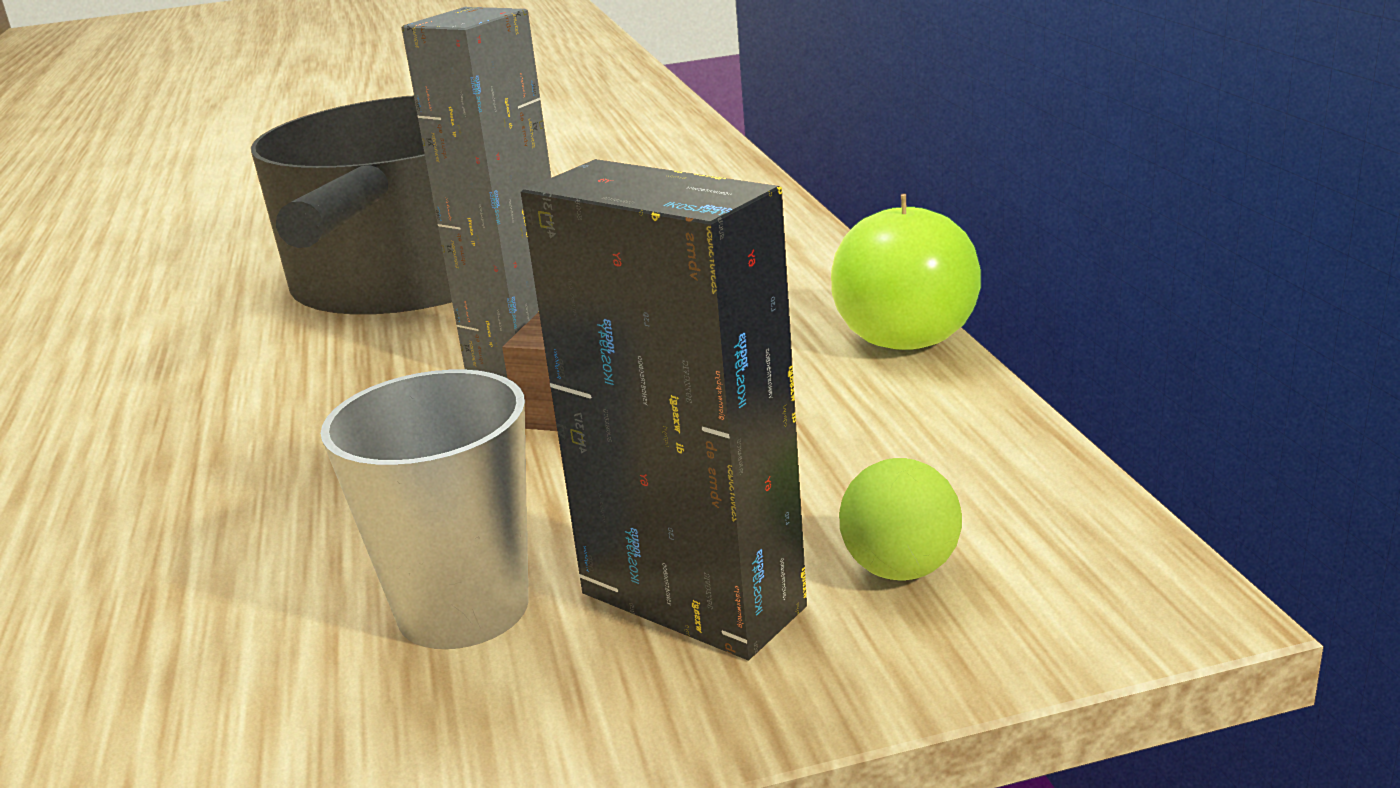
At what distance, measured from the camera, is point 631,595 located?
0.500 metres

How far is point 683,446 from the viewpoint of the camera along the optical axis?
44.7 centimetres

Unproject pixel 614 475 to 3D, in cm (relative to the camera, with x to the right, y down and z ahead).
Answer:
(-3.1, 3.0, 47.7)

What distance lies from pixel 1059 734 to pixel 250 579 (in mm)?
332

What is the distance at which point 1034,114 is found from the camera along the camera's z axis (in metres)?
1.263

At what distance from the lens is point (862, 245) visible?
2.185ft

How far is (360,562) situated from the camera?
0.556m

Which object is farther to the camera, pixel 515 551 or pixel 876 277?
pixel 876 277

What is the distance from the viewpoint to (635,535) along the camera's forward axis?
1.586 feet

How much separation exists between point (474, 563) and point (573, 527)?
0.045 meters

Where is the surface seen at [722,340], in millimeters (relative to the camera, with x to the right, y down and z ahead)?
(7, -17, 416)

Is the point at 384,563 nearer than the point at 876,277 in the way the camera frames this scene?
Yes

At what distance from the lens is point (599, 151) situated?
109.1cm

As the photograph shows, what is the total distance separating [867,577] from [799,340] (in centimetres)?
22.9

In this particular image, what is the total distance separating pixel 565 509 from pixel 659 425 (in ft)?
0.470

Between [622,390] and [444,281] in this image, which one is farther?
[444,281]

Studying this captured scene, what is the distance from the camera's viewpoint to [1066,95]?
3.924 feet
